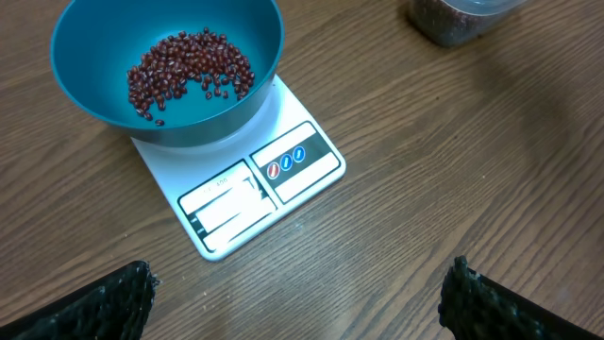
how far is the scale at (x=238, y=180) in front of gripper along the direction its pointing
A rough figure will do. 17 cm or so.
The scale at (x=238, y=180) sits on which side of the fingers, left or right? Left, I think.
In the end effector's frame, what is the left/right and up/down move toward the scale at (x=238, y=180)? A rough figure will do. It's 6 cm to the left and 5 cm down in the gripper's frame.
